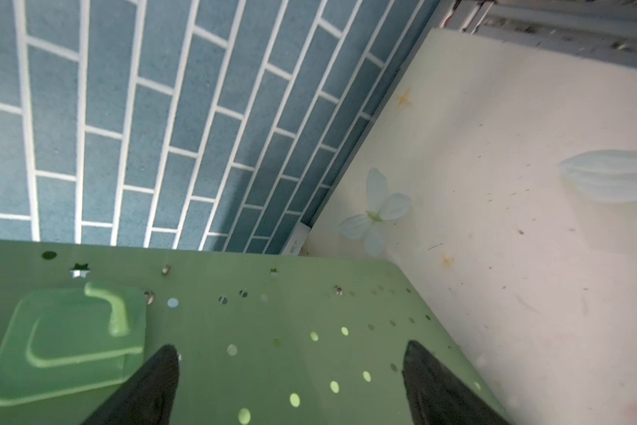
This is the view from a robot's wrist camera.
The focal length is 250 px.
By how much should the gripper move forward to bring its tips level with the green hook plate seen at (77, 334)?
Roughly 0.6in.
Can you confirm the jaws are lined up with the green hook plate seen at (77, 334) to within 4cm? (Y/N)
N.
